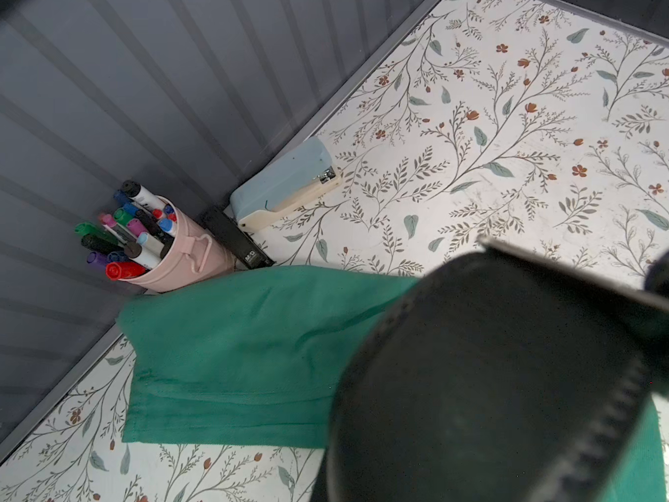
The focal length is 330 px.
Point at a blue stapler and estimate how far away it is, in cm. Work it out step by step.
Position in the image: (299, 177)
Edge pixels: (236, 220), (330, 156)
Span in pixels = sqrt((330 - 236)**2 + (220 - 156)**2) = 114 px
Real span ~ 14.3 cm
Distance from the camera = focal length * real span / span in pixels = 330 * 14.3 / 114 = 41.4 cm
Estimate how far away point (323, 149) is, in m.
0.409
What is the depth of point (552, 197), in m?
0.400
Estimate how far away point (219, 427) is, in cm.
38.2
